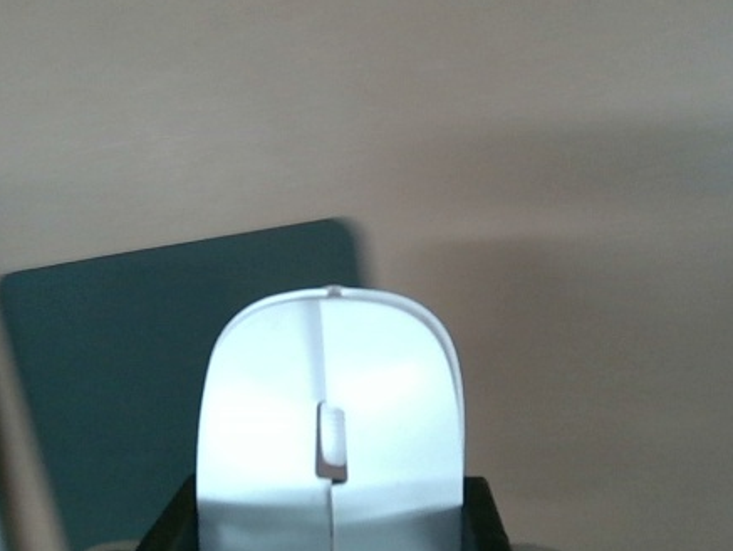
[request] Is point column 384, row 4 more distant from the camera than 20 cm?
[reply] yes
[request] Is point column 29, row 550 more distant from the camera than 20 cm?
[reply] yes
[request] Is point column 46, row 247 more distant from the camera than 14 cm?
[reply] yes
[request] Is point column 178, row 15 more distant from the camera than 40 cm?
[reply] no
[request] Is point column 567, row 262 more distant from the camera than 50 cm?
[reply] no
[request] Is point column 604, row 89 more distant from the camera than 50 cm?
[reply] no
